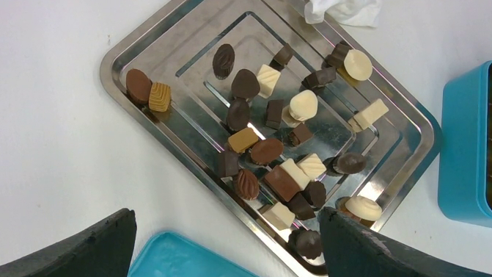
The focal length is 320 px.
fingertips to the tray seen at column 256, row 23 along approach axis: 11.8 inches
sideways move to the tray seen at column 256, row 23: right: 1.4 inches
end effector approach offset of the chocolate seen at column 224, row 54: 9.7 inches
